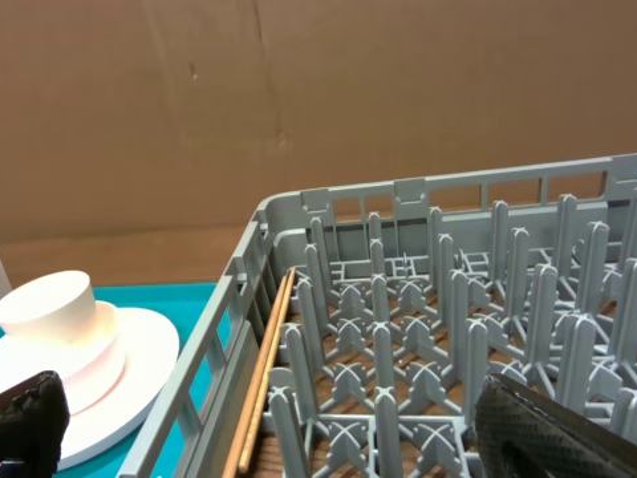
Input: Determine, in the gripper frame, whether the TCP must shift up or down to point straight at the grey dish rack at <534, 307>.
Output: You'd move down.
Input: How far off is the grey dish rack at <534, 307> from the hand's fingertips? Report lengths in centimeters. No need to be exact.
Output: roughly 26 centimeters
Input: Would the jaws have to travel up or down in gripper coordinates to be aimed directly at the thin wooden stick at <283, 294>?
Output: It's down.
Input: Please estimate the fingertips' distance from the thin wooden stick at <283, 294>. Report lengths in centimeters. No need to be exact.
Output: It's 34 centimeters.
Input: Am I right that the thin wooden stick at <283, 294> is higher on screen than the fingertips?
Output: Yes.
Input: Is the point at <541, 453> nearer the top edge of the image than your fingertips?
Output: No.
